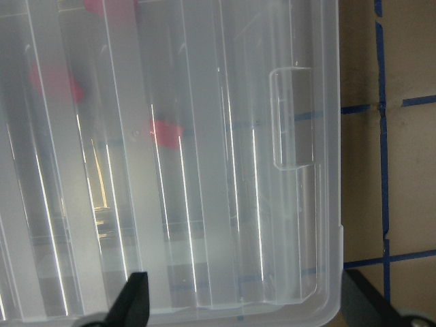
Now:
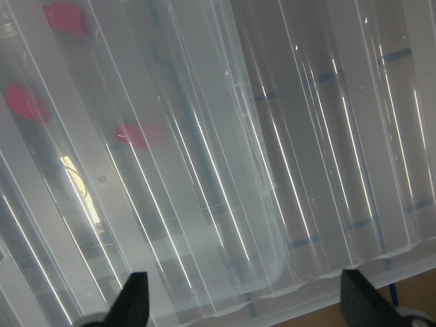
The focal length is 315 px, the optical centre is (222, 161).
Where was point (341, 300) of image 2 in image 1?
on the gripper
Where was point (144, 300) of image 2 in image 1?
on the gripper
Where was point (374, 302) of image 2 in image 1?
on the gripper
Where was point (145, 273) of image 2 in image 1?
on the gripper
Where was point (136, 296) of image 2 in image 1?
on the gripper
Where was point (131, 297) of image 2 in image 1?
on the gripper
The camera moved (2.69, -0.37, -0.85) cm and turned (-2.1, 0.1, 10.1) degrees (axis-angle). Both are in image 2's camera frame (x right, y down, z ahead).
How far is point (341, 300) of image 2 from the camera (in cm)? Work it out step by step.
Match in image 1: it moves with the camera, so can't triangulate
Depth ~ 14.6 cm
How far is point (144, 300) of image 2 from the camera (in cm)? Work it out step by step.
Match in image 1: it moves with the camera, so can't triangulate
Depth ~ 13.8 cm
